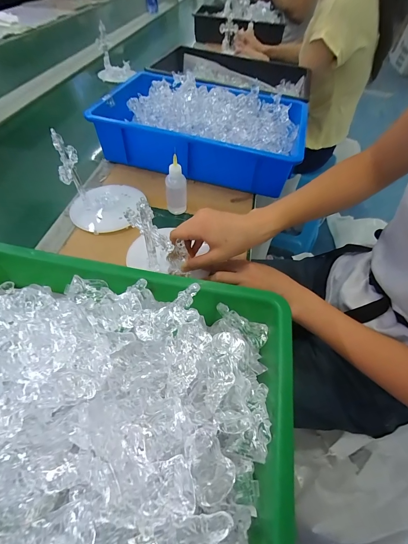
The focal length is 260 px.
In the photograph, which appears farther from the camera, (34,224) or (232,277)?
(34,224)

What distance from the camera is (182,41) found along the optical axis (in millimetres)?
1683

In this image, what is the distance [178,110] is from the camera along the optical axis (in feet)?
1.772

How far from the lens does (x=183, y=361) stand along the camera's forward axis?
22.8cm

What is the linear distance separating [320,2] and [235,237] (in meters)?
0.823

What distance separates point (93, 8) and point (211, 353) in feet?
8.011

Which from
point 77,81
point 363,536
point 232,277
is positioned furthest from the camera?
point 77,81

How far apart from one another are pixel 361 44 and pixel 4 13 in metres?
1.627

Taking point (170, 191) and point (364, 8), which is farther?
point (364, 8)

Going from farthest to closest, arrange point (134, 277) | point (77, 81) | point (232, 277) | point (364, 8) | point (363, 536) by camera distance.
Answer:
1. point (77, 81)
2. point (364, 8)
3. point (363, 536)
4. point (232, 277)
5. point (134, 277)

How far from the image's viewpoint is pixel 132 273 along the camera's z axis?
279 millimetres

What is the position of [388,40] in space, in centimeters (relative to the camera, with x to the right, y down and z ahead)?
(56.0, -69.7, 81.7)

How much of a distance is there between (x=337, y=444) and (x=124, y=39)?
5.400ft

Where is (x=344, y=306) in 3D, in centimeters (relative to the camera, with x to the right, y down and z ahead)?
(22.3, 5.6, 40.6)

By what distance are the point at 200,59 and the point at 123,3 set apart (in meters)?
1.889

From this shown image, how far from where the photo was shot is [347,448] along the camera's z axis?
1.413 feet

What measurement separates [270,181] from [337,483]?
0.569m

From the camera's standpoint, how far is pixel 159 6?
5.191ft

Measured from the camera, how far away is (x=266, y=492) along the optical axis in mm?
191

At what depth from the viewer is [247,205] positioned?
1.687 ft

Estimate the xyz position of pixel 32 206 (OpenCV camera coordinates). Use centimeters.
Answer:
(-37.9, -14.1, 59.8)

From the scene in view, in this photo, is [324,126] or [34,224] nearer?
[34,224]

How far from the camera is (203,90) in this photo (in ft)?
1.872
